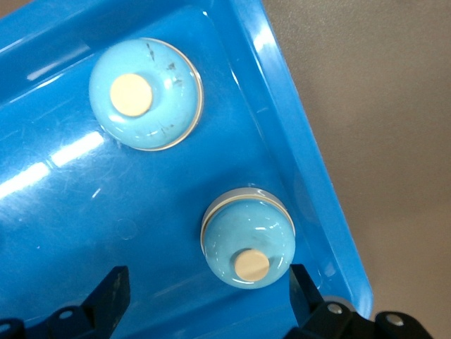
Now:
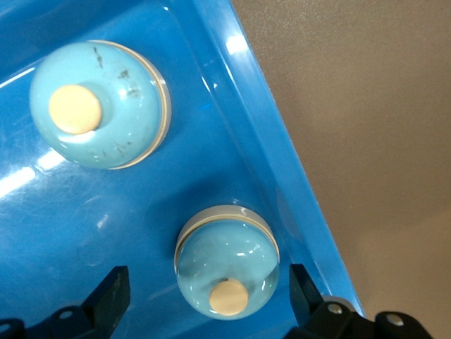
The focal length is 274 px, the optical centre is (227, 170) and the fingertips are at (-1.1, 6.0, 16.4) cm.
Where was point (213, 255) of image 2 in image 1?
[237, 229]
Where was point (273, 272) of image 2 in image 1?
[290, 247]
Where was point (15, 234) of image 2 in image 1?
[60, 207]
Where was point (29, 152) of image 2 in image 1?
[77, 135]
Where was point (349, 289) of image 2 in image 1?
[359, 270]
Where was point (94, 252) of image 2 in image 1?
[128, 227]
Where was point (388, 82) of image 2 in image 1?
[397, 81]
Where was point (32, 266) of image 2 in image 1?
[73, 238]
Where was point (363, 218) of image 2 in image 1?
[372, 205]
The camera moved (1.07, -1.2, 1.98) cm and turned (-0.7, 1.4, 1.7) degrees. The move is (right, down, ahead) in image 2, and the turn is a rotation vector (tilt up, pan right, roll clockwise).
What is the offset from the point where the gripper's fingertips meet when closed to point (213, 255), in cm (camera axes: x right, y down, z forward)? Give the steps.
In image 1: (237, 229)
Lens distortion: small
Without the rotation = (237, 229) rotated by (0.7, -1.4, -1.7) degrees = (232, 225)
Disparity in y = 225 - 255 = -30 px
Pixels from centre = 225 - 170 = 55 px
Depth = (focal length * move down - pixels from centre * move ahead) / disparity = (274 * (-1.2) - 55 * 1.98) / (-30) = (-328.8 - 108.9) / (-30) = -437.7 / (-30) = 14.6 cm
Right of the camera = (x - centre x) * depth / focal length = (213 - 227) * 14.6 / 274 = -0.7 cm
Down from the camera = (y - centre y) * depth / focal length = (255 - 170) * 14.6 / 274 = 4.5 cm
From the fingertips = (right, down, depth) - fingertips = (-0.7, 4.5, 14.6) - (-1.1, 6.0, 16.4) = (0.4, -1.5, -1.8) cm
Between the fingers? maybe
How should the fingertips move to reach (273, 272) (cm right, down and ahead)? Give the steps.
In image 1: (290, 247)
Lens distortion: small
Without the rotation = (290, 247) rotated by (0.7, -1.4, -1.7) degrees = (285, 241)
Disparity in y = 241 - 272 = -31 px
Pixels from centre = 241 - 170 = 71 px
Depth = (focal length * move down - pixels from centre * move ahead) / disparity = (274 * (-1.2) - 71 * 1.98) / (-31) = (-328.8 - 140.58) / (-31) = -469.38 / (-31) = 15.1 cm
Right of the camera = (x - centre x) * depth / focal length = (273 - 227) * 15.1 / 274 = 2.5 cm
Down from the camera = (y - centre y) * depth / focal length = (272 - 170) * 15.1 / 274 = 5.6 cm
From the fingertips = (right, down, depth) - fingertips = (2.5, 5.6, 15.1) - (-1.1, 6.0, 16.4) = (3.6, -0.4, -1.3) cm
Between the fingers? maybe
